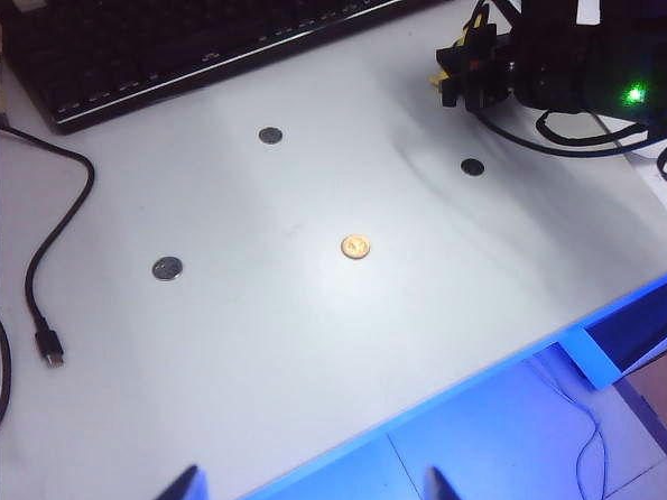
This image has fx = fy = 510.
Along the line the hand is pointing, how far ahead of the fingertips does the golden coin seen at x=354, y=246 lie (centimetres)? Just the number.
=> 25.5
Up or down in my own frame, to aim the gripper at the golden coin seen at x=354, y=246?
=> down
